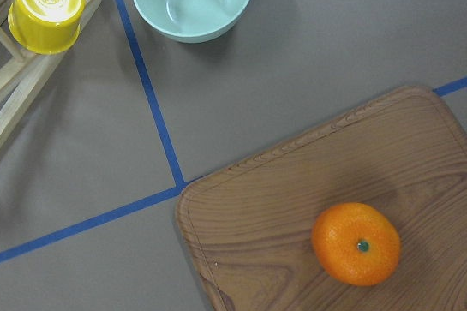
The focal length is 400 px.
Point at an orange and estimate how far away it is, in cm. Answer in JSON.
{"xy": [356, 241], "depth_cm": 33.7}
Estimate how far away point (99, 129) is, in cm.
46.0
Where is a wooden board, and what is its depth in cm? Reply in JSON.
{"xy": [392, 155], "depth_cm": 40.4}
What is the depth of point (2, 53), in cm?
50.1
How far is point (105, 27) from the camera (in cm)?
49.7
